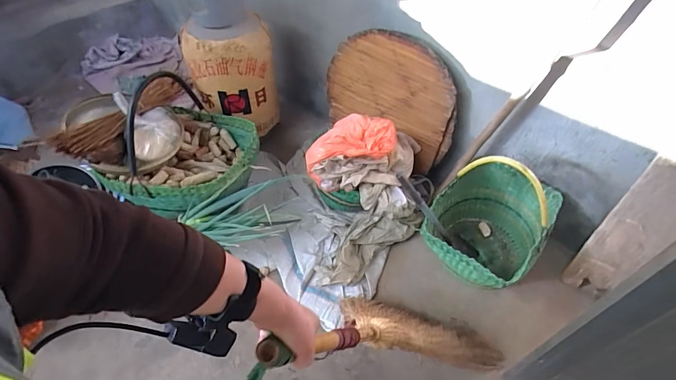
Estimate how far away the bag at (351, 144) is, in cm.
120.1
